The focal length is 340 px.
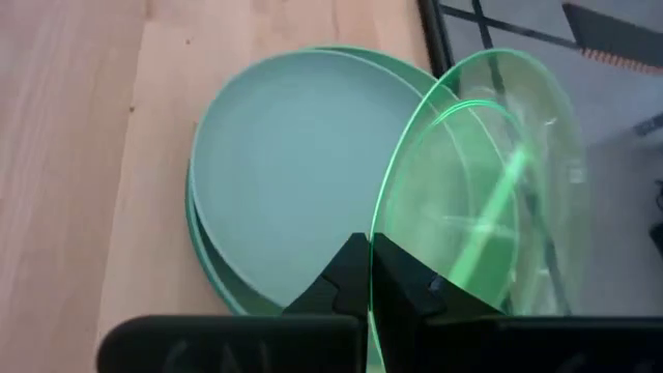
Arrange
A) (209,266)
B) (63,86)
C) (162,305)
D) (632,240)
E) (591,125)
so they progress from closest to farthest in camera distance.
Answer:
(209,266), (162,305), (63,86), (632,240), (591,125)

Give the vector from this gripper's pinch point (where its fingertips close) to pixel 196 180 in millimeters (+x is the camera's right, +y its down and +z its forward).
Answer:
(-93, -23, 91)

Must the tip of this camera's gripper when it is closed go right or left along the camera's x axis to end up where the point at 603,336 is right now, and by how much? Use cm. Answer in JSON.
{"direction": "right", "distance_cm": 1.7}

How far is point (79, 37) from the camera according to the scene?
0.888ft

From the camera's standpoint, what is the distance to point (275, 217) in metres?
0.222

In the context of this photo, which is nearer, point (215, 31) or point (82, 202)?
point (82, 202)

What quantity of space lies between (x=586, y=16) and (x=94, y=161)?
317.7cm

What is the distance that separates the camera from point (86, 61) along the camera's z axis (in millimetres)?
266

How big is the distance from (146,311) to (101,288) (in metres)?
0.033

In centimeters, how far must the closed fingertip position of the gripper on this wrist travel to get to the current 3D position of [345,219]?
12.6

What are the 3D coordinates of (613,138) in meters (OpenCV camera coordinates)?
(1.676, -0.302, 1.974)

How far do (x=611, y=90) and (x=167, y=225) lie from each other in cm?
278.8

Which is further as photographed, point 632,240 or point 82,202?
point 632,240

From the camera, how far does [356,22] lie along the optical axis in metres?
0.383

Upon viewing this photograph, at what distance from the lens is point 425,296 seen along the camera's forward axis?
2.54 inches

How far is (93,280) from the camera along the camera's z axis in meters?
0.218

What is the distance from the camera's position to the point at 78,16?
27.7 cm

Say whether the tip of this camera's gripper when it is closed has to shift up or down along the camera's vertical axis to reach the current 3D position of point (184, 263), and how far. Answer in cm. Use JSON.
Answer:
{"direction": "down", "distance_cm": 3.5}

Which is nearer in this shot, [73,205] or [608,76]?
[73,205]

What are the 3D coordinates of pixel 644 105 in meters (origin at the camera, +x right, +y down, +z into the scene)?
(2.081, -0.559, 2.210)

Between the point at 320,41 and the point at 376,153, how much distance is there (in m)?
0.166

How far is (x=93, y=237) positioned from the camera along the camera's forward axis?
226 mm

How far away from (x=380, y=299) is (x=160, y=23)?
32.6 cm

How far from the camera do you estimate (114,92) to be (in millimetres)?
264

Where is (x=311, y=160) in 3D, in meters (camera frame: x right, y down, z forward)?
(-0.016, -0.021, 0.248)

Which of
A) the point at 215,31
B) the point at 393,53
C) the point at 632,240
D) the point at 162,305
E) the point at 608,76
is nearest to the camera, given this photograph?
the point at 162,305

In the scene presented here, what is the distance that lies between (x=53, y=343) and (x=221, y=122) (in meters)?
0.169
